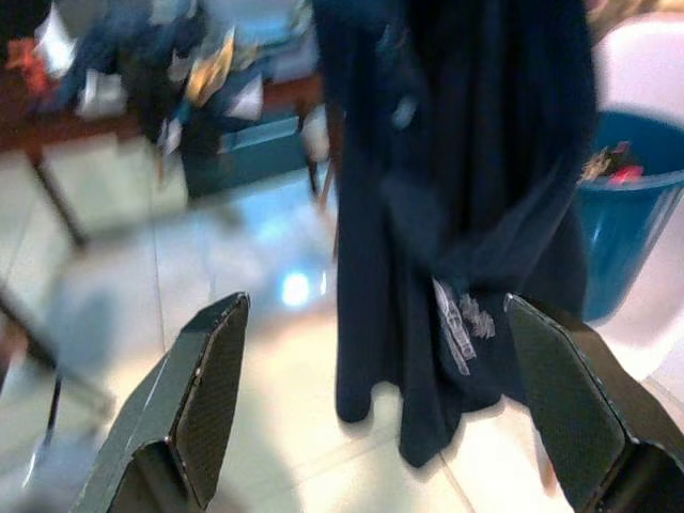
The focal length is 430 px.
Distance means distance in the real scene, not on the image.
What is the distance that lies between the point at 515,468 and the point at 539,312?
3.152ft

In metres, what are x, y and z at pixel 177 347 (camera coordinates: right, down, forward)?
(-0.033, 0.019, 0.086)

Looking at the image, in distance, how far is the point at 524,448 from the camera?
0.920 m

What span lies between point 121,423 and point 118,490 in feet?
0.040

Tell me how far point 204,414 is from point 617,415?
71mm

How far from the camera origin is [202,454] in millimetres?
78

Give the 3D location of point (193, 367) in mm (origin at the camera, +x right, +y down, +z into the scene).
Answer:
(-28, 21, 80)

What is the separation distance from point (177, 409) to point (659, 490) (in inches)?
3.12

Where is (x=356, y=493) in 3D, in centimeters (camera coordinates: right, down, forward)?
(2.9, 51.1, 91.0)

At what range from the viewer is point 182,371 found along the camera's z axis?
0.079 meters

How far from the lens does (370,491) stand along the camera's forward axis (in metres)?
0.909

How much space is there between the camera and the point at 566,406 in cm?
8.4

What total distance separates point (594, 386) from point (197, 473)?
7.2 centimetres

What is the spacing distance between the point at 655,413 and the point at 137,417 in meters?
0.086

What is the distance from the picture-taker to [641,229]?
0.535 meters

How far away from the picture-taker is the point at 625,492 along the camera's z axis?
72 millimetres

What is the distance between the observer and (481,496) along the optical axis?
33.97 inches

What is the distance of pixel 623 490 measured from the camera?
72 mm
